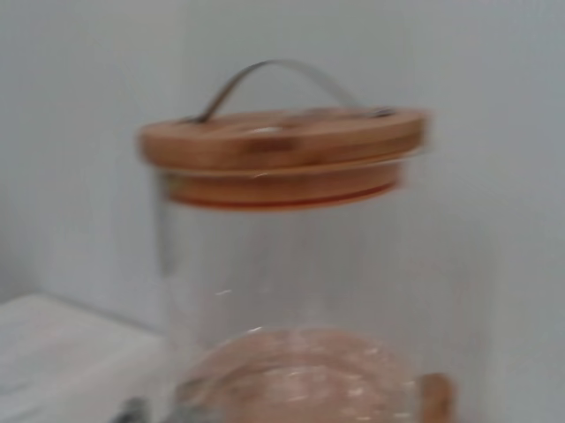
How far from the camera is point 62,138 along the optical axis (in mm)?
715

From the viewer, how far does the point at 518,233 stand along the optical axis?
39.4 centimetres

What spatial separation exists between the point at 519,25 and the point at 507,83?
0.04m

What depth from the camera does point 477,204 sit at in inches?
15.94

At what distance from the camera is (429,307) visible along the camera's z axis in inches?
17.76

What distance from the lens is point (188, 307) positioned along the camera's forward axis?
0.63 meters

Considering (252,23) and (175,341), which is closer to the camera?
(252,23)

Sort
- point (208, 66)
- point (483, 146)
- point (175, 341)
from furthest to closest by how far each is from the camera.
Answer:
1. point (175, 341)
2. point (208, 66)
3. point (483, 146)

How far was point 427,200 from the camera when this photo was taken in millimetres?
425

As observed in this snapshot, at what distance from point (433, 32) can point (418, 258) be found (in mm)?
178

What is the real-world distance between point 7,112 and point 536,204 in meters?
0.71

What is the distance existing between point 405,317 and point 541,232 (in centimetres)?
13.7

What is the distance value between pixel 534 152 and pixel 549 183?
0.02 m

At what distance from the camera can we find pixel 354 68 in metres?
0.44

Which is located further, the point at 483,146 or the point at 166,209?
the point at 166,209

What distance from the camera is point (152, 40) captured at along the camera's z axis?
22.12 inches

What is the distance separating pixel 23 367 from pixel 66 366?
55 mm

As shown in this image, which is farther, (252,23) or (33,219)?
(33,219)

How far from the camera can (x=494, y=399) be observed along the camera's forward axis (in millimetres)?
442

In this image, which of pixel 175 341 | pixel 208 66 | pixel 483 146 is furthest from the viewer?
pixel 175 341

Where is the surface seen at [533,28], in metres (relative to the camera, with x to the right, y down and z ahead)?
(0.161, -0.121, 0.355)

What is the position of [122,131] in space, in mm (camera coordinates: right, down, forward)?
(-199, -97, 644)

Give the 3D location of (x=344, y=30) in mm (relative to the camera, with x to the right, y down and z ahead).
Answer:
(45, -147, 433)
